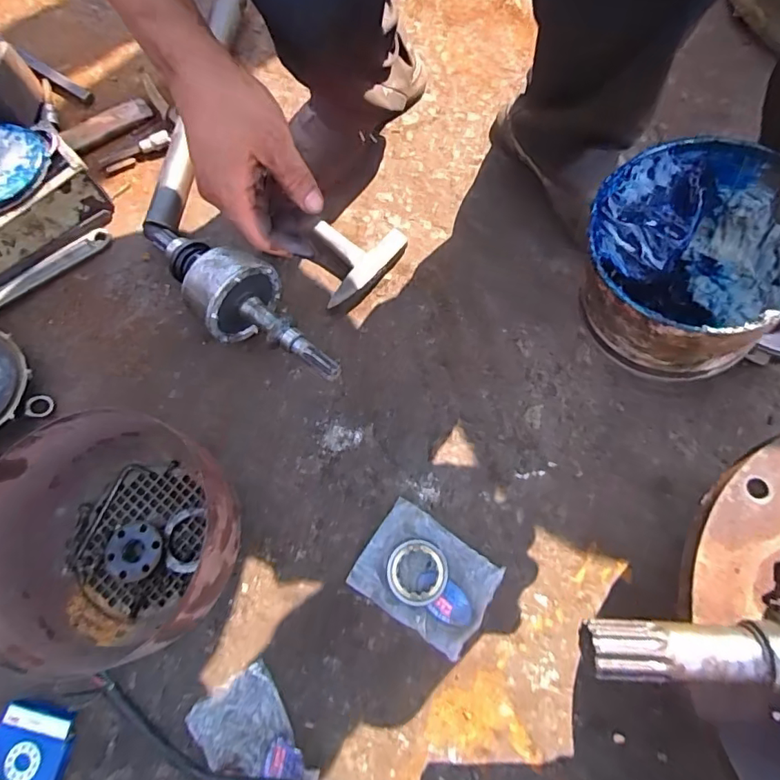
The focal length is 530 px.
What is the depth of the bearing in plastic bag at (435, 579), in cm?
52.3
